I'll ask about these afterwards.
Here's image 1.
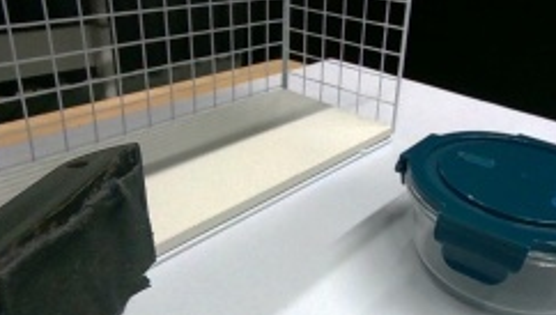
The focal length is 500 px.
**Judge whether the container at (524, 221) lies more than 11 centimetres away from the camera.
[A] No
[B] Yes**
B

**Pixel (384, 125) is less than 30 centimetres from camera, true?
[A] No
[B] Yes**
A

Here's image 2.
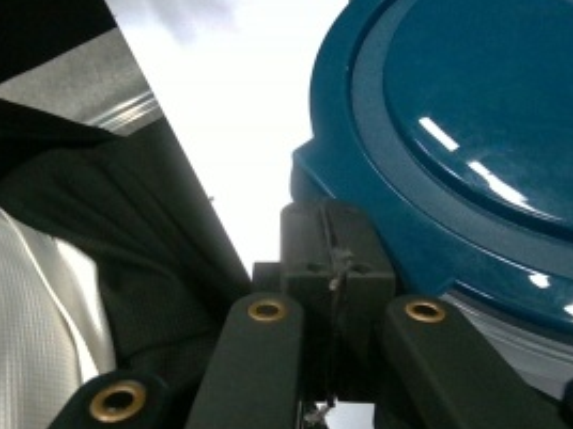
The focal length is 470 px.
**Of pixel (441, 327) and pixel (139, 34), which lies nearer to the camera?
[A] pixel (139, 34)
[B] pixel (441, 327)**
B

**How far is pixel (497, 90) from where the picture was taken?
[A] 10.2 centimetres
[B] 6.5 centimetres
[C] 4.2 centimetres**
A

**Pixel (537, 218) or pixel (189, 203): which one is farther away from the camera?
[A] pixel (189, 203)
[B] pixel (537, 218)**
A

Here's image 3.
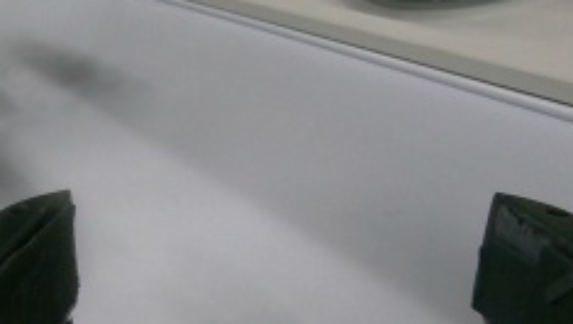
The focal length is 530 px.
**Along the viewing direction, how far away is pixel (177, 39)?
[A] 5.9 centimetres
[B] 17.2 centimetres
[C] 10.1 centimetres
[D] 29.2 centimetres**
D

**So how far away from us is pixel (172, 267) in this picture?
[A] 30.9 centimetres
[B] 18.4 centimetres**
B

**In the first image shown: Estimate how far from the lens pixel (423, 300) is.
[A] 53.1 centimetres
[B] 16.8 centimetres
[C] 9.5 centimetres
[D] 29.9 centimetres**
D

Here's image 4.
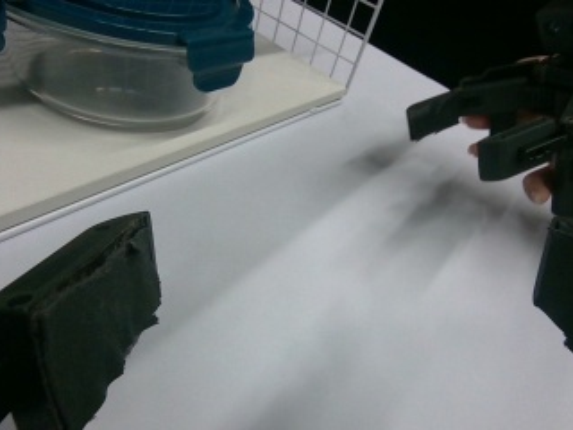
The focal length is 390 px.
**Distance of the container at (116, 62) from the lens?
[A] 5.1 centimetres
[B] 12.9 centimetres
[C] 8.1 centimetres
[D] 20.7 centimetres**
D

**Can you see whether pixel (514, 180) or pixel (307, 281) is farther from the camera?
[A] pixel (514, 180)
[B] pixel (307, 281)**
A

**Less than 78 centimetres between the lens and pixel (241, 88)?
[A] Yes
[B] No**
A

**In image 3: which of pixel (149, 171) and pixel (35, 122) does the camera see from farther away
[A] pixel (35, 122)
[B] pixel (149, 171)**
A

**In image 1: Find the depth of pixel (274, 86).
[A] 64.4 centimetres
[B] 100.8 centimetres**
A

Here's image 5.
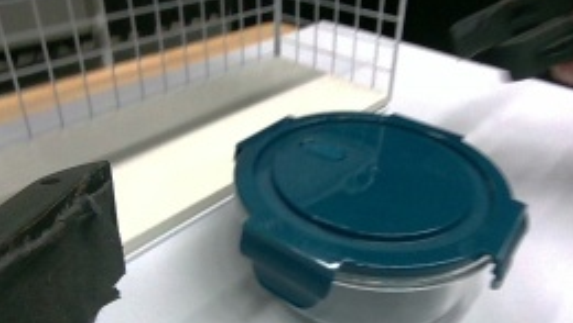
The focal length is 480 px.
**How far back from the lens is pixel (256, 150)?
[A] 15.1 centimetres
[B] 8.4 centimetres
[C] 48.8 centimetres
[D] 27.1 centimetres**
D

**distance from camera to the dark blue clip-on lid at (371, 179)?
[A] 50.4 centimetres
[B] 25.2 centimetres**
B

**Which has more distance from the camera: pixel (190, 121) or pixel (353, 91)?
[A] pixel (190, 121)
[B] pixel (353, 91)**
B

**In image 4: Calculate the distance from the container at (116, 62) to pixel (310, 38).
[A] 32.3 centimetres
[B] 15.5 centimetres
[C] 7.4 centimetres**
A

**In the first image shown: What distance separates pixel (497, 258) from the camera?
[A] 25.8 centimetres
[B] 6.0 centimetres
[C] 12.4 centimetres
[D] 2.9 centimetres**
A

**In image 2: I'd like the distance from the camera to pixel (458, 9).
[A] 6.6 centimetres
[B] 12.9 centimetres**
B

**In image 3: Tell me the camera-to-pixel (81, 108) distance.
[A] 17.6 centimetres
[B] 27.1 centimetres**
B

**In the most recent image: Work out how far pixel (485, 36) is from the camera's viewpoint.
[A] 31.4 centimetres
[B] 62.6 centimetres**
A

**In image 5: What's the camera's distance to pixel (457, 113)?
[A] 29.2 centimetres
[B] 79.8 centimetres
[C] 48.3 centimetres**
C

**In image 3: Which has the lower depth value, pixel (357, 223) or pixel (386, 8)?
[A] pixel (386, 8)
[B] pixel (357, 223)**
B

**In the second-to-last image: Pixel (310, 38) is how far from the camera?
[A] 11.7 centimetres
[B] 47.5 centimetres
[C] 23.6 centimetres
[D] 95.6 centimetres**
B

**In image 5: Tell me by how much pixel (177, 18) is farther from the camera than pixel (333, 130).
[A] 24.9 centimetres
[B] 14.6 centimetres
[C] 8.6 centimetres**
A

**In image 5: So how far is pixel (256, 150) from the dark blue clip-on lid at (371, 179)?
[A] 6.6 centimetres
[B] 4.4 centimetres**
A

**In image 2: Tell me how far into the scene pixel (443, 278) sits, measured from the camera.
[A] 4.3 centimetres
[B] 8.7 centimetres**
B

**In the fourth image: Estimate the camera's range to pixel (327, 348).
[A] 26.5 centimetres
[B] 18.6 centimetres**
B

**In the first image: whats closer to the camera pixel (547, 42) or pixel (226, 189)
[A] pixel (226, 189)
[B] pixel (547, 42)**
A

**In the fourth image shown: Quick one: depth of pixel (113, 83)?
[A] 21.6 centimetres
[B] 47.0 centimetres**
A

